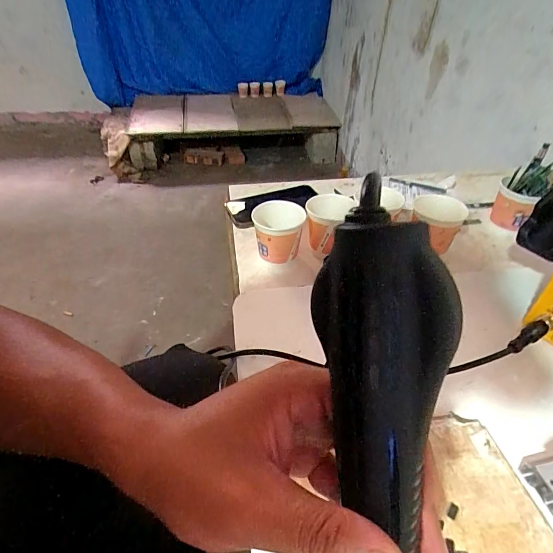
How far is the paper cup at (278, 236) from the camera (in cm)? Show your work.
Opposite edges: (278, 200), (278, 264)
True size ≈ 8.6 cm
Size in pixels = 264 − 200 = 64 px
Focal length ≈ 370 px
Distance = focal length × true size ÷ size in pixels = 370 × 8.6 ÷ 64 = 49.7 cm
